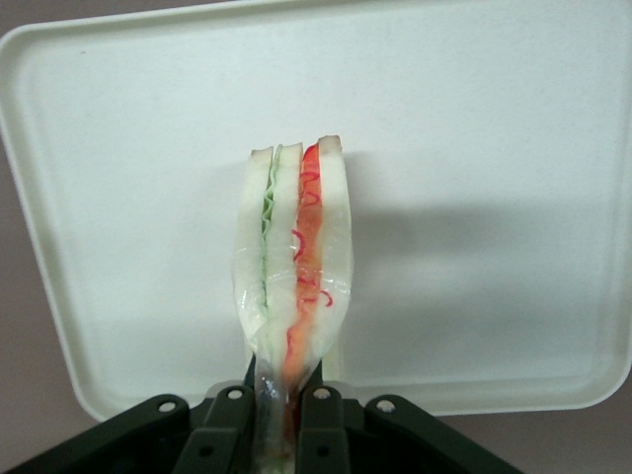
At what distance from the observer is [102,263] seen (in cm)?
25.8

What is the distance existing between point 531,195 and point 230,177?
0.18m

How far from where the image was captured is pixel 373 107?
0.22 meters

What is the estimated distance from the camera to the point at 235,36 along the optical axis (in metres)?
0.22

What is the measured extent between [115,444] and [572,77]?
0.27m

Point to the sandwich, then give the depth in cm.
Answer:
(293, 261), 14.9 cm

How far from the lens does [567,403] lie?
263 mm

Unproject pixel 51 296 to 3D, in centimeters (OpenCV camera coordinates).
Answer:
(-18.5, 3.8, 26.4)

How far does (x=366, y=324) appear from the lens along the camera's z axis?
259 millimetres

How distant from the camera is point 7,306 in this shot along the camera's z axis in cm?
27.2

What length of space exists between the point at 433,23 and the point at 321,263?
15.7 centimetres

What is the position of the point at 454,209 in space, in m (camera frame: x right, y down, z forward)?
(0.084, -0.020, 0.237)

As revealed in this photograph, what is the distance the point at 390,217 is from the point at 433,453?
164 millimetres

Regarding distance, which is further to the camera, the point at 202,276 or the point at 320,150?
the point at 202,276

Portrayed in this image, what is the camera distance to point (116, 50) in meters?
0.22

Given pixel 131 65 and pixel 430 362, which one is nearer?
pixel 131 65

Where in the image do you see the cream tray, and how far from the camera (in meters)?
(474,178), 0.232 meters

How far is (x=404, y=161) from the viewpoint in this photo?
0.758 ft

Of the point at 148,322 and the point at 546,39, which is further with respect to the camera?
the point at 148,322
